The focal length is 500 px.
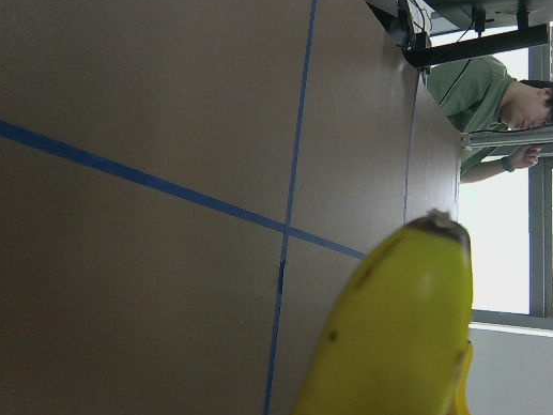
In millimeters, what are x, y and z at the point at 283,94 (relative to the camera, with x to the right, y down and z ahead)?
(9, -133, 581)

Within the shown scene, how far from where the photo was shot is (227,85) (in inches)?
19.40

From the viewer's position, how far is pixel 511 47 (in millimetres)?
1010

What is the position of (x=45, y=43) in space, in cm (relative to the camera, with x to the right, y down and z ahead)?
(-15.5, -11.0, 33.4)

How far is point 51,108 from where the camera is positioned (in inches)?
13.32

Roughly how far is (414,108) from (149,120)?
27.40 inches

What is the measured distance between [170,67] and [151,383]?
0.265 meters

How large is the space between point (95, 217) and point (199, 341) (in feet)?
0.529

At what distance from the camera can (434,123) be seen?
110.0 centimetres

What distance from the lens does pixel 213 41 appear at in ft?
1.561

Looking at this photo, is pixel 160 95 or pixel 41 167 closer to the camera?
pixel 41 167

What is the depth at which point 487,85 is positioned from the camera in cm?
161.0

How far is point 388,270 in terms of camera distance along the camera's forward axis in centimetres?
11.7

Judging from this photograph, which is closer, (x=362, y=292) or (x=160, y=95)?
(x=362, y=292)

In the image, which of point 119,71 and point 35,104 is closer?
point 35,104

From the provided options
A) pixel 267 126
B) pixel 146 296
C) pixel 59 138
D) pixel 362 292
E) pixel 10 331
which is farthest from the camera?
pixel 267 126

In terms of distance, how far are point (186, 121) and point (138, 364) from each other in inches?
8.22

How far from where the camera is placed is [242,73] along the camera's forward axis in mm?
513

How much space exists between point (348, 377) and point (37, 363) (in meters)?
0.285

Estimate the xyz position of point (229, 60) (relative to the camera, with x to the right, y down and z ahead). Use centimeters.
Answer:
(-4.7, -14.8, 49.6)

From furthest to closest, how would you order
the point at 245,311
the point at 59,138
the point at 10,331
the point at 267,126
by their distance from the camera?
the point at 267,126 > the point at 245,311 > the point at 59,138 > the point at 10,331

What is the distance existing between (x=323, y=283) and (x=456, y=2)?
0.658 meters

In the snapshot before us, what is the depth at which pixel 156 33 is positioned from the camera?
1.366 feet
